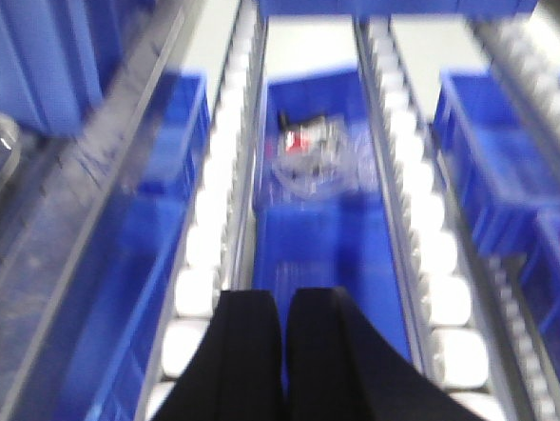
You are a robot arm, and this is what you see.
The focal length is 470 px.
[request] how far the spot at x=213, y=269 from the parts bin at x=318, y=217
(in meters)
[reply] 0.600 m.
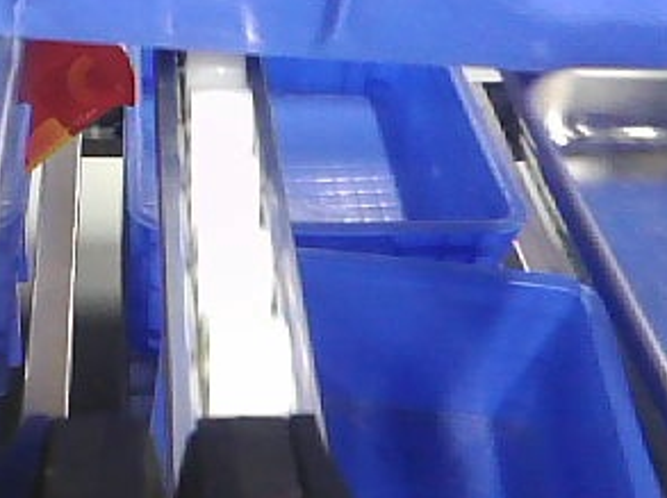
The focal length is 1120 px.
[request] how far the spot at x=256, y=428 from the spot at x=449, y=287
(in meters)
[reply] 0.718 m.
